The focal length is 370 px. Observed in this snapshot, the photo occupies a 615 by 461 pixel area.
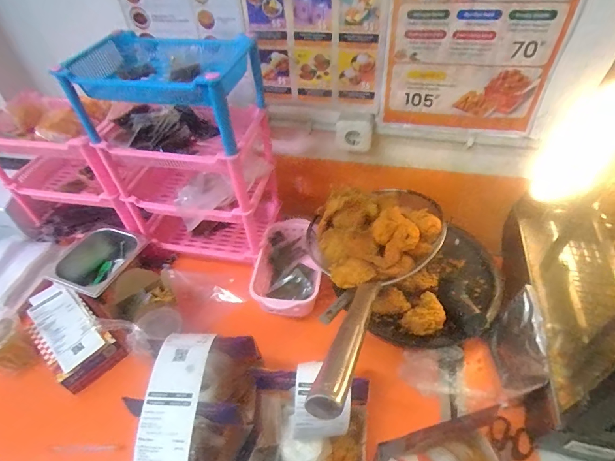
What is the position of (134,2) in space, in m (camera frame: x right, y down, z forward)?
(-0.312, -0.412, 0.661)

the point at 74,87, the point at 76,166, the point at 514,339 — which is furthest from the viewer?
the point at 76,166

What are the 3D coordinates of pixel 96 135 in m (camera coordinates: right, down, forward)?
(-0.355, -0.160, 0.614)

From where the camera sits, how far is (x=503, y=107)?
28.38 inches

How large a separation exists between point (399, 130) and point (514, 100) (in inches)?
8.86

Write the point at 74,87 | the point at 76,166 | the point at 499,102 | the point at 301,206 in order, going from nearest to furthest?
1. the point at 74,87
2. the point at 499,102
3. the point at 76,166
4. the point at 301,206

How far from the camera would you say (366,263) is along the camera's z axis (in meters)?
0.704

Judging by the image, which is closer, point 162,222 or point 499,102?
point 499,102

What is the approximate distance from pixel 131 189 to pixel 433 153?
67.6 cm

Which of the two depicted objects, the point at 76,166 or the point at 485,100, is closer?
the point at 485,100

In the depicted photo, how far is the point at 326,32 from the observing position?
67.6cm

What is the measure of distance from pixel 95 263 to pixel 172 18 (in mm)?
542

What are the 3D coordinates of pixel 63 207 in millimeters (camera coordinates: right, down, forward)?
(-559, -52, 836)

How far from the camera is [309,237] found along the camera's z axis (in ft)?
2.625

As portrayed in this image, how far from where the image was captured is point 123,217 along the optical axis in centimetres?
80.6

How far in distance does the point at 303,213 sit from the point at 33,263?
63.9cm

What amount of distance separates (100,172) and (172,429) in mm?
469

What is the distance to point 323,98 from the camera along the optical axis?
2.602ft

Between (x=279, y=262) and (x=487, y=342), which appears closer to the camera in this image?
(x=487, y=342)

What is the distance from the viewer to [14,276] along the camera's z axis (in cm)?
77.6

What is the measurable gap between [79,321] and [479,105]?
2.905 ft

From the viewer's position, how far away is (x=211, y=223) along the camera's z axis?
0.919 meters

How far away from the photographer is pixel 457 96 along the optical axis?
0.719 meters
